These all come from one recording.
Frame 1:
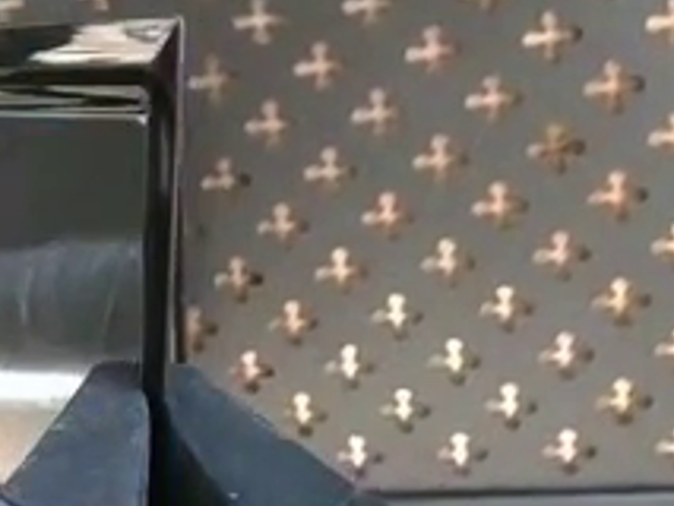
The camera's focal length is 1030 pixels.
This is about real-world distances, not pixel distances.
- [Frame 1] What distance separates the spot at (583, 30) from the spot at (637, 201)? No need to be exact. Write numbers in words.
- twenty-six millimetres
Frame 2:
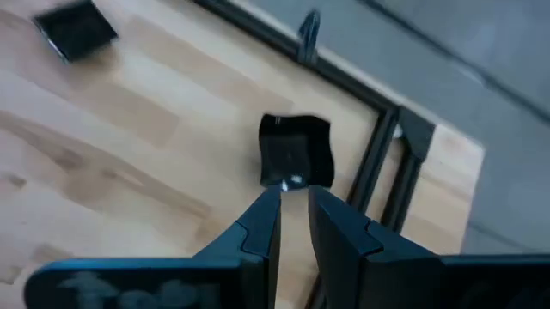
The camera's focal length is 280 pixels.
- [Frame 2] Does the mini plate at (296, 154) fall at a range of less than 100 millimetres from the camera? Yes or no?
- no
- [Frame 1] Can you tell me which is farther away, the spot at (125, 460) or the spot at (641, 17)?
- the spot at (641, 17)
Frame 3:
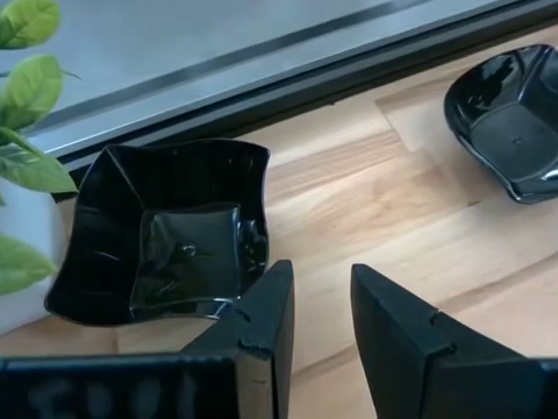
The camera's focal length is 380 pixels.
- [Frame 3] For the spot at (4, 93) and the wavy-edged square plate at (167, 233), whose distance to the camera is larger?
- the wavy-edged square plate at (167, 233)
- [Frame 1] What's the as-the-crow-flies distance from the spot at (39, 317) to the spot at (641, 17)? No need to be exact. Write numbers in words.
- ninety-three millimetres
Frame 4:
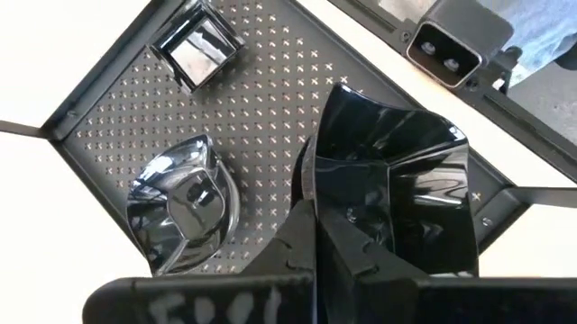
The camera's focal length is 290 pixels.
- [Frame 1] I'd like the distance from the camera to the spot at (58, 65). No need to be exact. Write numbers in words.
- one hundred one millimetres
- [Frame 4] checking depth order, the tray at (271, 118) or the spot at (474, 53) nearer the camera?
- the spot at (474, 53)
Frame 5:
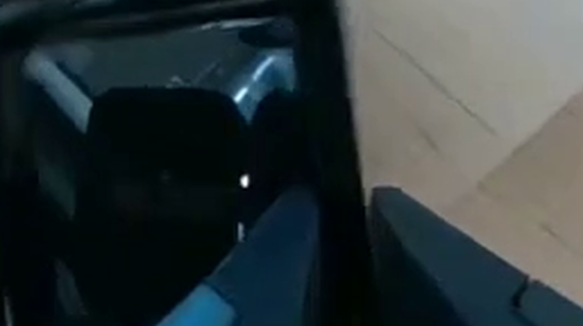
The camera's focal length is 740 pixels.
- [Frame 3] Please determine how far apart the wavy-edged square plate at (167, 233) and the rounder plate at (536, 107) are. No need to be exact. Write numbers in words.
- two hundred five millimetres
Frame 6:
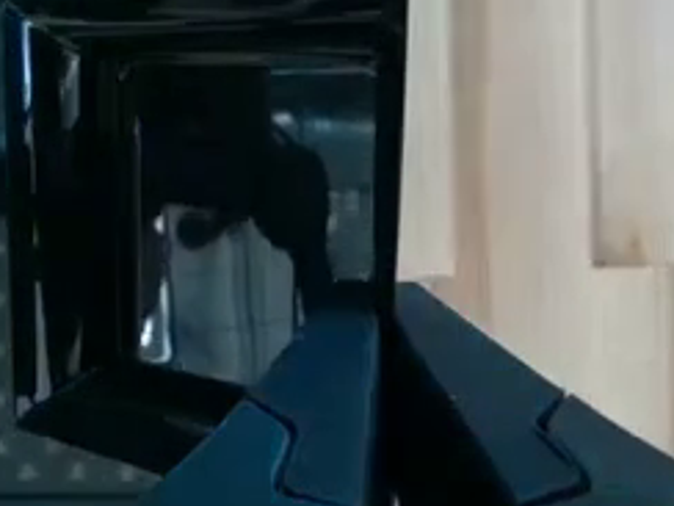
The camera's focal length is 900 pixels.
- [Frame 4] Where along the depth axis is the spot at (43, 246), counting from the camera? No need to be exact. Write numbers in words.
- two hundred fifty-nine millimetres
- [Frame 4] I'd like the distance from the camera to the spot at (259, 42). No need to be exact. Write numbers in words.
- two hundred forty millimetres
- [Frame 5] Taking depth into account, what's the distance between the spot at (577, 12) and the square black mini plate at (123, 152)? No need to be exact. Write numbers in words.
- sixty-nine millimetres
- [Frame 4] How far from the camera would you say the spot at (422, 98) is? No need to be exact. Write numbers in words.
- two hundred fifteen millimetres
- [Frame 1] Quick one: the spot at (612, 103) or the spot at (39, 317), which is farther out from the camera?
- the spot at (612, 103)
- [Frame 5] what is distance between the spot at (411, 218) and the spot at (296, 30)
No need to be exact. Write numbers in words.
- thirty millimetres
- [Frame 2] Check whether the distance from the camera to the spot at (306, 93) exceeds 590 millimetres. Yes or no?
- no
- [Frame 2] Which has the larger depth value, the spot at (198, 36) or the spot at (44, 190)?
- the spot at (198, 36)
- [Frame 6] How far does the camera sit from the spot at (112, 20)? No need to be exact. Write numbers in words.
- one hundred fourteen millimetres
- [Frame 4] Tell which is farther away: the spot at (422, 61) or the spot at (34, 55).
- the spot at (34, 55)
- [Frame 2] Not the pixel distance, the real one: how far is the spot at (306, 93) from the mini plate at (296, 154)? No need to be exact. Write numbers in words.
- one hundred one millimetres
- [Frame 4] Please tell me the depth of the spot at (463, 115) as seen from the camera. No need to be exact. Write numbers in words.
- two hundred nine millimetres
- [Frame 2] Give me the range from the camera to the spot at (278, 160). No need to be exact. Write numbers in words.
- three hundred fifteen millimetres
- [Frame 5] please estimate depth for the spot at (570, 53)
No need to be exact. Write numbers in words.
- one hundred six millimetres
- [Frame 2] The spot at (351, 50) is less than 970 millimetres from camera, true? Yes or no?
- no
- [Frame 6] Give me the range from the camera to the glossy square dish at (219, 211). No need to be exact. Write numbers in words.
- one hundred thirty-one millimetres
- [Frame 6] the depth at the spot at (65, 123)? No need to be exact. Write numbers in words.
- one hundred twenty-six millimetres
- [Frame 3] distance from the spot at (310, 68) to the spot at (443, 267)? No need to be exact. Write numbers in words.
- one hundred thirty-eight millimetres
